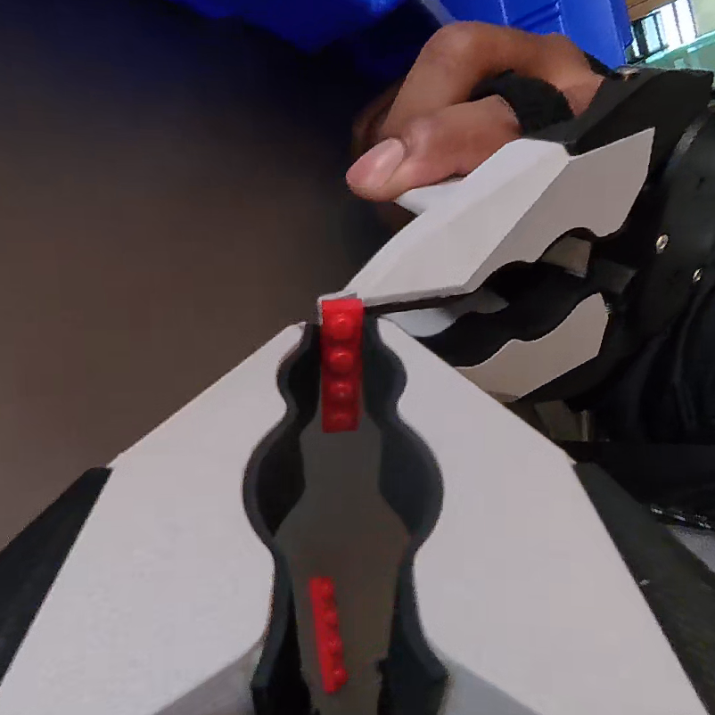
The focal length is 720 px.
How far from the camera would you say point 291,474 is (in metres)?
0.104

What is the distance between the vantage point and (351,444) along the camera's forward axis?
25.1 cm

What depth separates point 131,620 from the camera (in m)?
0.072

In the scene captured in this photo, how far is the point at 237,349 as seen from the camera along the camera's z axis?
0.205 m
